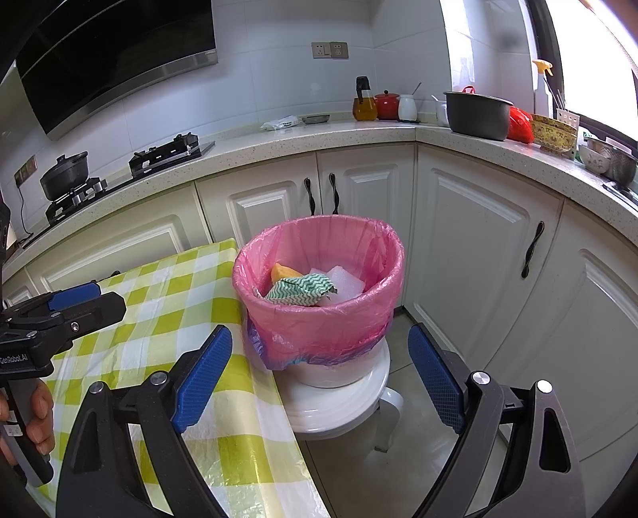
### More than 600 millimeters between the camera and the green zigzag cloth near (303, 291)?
no

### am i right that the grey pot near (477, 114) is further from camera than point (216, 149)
no

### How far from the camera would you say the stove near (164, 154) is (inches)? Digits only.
23.1

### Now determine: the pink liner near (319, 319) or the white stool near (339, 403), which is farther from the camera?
white stool

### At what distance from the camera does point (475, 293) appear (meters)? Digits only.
0.561

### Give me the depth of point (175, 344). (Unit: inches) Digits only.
11.7

